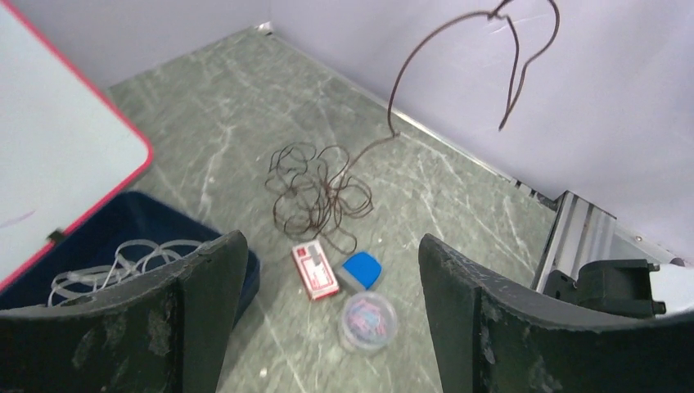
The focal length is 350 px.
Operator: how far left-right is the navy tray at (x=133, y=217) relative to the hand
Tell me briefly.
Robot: Should be 256 mm to the left.
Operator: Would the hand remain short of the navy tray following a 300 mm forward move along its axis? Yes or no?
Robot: no
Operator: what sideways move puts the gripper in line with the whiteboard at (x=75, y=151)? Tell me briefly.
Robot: 301 mm to the left.
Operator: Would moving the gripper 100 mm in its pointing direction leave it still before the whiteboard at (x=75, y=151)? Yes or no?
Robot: yes
